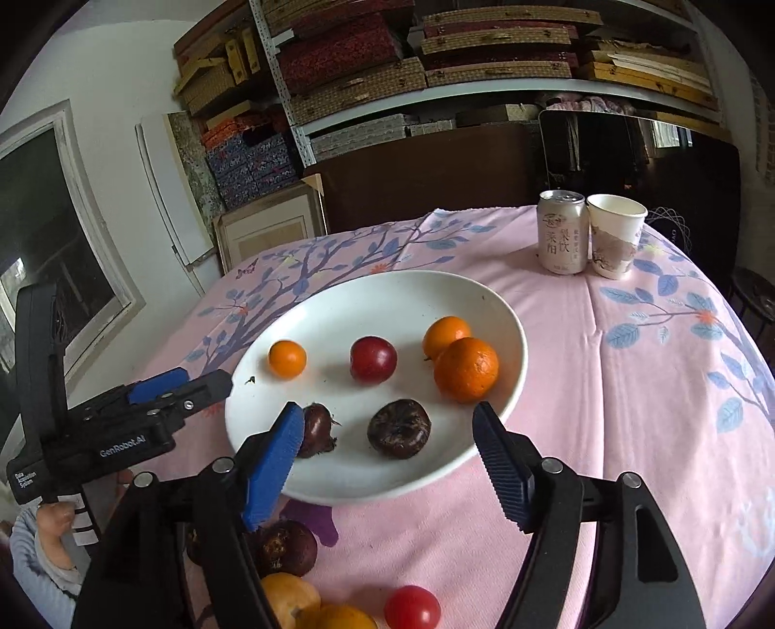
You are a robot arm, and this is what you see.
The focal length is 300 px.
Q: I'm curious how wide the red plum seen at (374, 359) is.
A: Approximately 3.6 cm
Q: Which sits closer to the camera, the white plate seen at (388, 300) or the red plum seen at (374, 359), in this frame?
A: The red plum
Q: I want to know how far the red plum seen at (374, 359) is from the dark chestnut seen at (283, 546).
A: Approximately 15.0 cm
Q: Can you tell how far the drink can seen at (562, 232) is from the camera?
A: Approximately 27.4 cm
